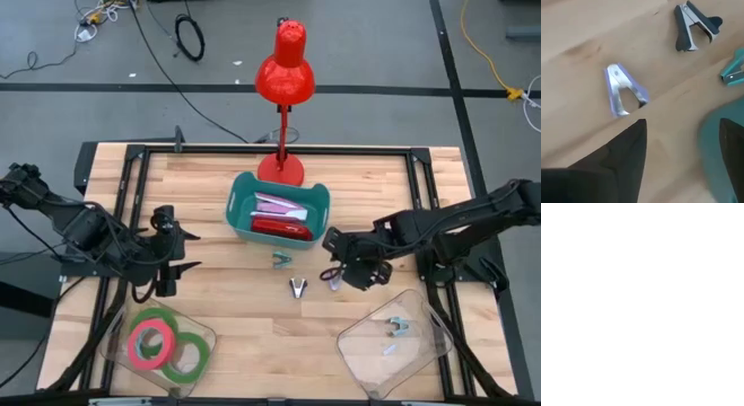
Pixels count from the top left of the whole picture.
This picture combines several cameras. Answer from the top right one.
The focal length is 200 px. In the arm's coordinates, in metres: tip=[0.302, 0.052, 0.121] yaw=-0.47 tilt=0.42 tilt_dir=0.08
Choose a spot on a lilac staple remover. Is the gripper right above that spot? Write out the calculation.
Lilac staple remover: pixel (617, 79)
Going straight down, the gripper lands at: (637, 95)
Offset right in the image ~ -0.019 m
Offset up in the image ~ 0.017 m
Image right, in the arm's axes = (cos(yaw), sin(yaw)) = (cos(-0.47), sin(-0.47)) = (0.892, -0.453)
Image up, in the arm's axes = (-sin(yaw), cos(yaw)) = (0.453, 0.892)
Move = offset right * image right + offset up * image up = -0.019 * (0.892, -0.453) + 0.017 * (0.453, 0.892) = (-0.009, 0.024) m
Target = tip + move = (0.302, 0.052) + (-0.009, 0.024) = (0.293, 0.076) m
Length of the move = sqrt((-0.009)**2 + 0.024**2) = 0.026 m
Lined up (within 0.02 m)? 0.026 >= 0.02, so no
